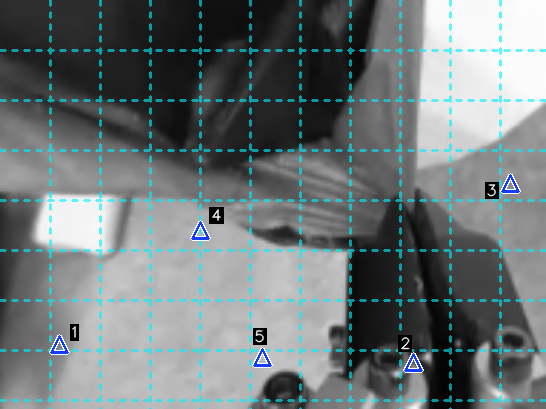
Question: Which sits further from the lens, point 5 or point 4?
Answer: point 4

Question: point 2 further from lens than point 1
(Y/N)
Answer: N

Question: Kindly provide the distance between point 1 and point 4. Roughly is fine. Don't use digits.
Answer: twenty centimetres

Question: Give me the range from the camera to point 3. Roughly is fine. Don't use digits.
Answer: thirty-one centimetres

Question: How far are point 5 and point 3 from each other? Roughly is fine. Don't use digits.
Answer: twenty centimetres

